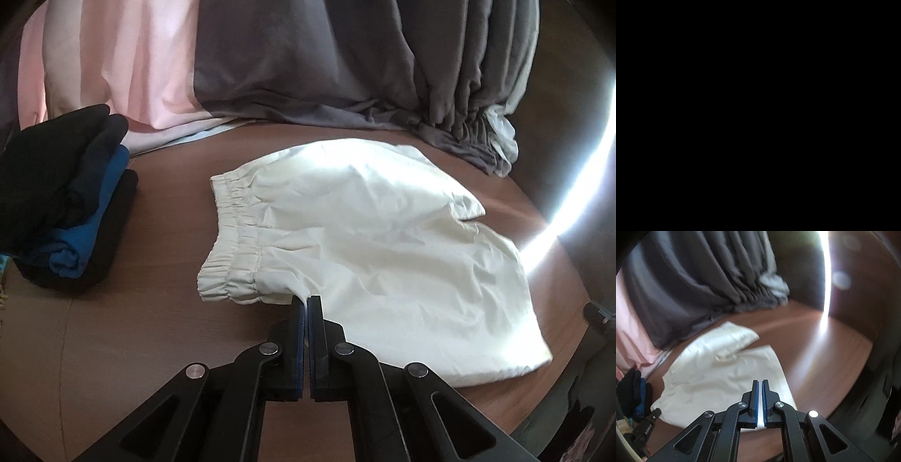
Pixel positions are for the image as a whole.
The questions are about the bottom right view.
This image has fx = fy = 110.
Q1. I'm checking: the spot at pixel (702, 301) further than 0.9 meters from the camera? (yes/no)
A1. no

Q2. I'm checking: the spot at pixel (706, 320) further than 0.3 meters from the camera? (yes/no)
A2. yes

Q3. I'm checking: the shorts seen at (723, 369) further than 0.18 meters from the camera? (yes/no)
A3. yes

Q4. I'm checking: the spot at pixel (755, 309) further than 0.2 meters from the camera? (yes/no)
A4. yes

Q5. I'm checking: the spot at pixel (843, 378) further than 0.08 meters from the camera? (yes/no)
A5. yes

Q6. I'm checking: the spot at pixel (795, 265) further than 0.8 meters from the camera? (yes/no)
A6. no

